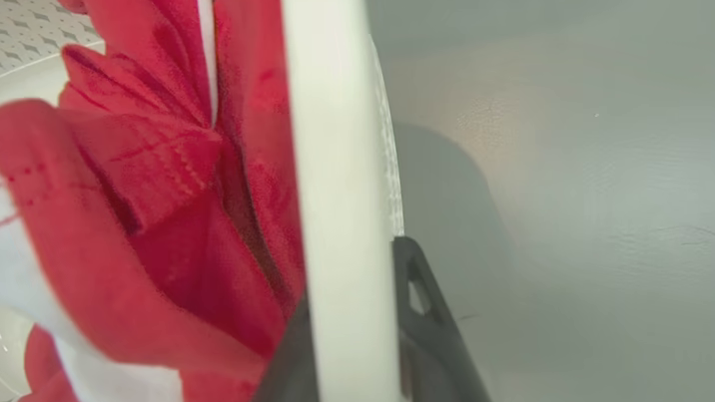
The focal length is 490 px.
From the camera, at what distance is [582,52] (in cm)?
17.7

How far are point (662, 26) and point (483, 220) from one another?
0.10 meters

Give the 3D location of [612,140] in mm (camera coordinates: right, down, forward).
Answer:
(95, -23, 176)

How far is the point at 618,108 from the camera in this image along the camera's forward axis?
0.17 meters

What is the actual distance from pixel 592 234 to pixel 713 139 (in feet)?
0.18

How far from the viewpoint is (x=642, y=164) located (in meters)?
0.17

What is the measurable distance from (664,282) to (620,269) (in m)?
0.02

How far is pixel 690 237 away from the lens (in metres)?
0.17

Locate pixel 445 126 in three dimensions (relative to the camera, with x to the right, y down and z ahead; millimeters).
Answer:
(35, -29, 190)

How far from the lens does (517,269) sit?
187 mm

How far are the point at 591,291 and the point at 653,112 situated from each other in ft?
0.23

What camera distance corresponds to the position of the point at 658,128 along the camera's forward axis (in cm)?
17.2

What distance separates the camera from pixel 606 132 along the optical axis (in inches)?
6.94

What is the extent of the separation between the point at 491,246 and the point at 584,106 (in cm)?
6.4

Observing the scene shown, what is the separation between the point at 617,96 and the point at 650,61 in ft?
0.06

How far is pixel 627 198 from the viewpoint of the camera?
0.17m

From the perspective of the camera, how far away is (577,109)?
0.18 meters

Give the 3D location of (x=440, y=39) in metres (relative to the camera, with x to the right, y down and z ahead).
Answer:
(0.032, -0.063, 0.188)
